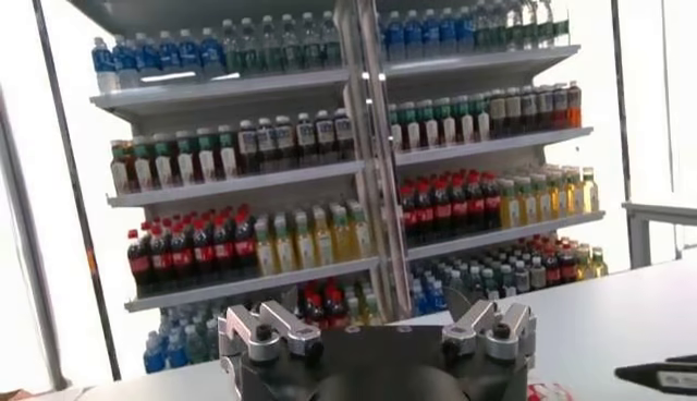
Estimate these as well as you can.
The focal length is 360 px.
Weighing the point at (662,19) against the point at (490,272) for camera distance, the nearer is the point at (490,272).
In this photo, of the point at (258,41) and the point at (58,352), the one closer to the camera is the point at (258,41).
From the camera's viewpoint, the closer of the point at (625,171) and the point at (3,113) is the point at (625,171).
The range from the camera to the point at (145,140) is 1.23 metres.
